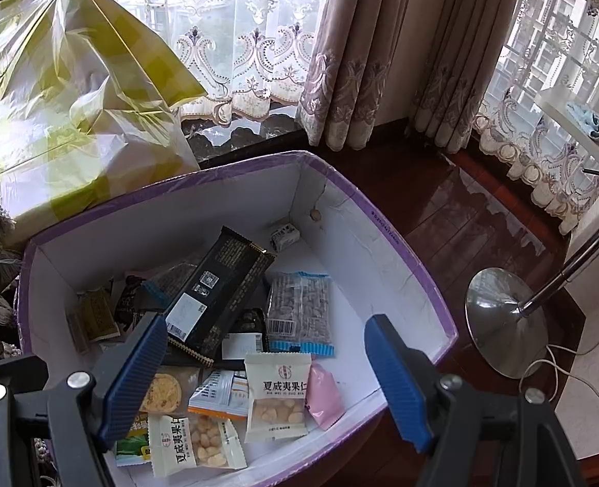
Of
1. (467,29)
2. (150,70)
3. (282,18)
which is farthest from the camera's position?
(467,29)

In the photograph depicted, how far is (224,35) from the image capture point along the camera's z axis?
830 mm

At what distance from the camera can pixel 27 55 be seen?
0.830ft

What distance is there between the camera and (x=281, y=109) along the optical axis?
1205 mm

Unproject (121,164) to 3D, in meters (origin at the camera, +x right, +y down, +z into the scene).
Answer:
(-0.156, -0.070, 0.243)

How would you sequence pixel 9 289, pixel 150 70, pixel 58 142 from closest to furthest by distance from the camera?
pixel 9 289 < pixel 58 142 < pixel 150 70

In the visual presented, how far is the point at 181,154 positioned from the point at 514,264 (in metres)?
1.474

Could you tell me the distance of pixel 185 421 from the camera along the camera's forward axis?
0.231 m

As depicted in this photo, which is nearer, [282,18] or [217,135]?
[282,18]

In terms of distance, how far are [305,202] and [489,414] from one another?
323 millimetres

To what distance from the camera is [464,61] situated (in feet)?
3.510

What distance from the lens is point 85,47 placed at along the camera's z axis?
0.802 ft

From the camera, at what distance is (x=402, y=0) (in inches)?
29.48

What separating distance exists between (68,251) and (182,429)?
0.646 ft

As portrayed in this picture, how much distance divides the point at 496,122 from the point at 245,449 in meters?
1.613

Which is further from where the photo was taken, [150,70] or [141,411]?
[150,70]

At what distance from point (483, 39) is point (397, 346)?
4.629ft

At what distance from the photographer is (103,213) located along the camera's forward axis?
0.247m

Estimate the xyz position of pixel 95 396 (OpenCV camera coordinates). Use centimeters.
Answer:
(-5.0, 3.9, 6.1)

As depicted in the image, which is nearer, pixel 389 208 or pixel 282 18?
pixel 282 18

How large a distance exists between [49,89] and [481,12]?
143.1cm

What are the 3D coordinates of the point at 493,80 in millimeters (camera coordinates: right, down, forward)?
(942, -749, 1150)

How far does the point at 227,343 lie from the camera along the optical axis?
0.893 ft
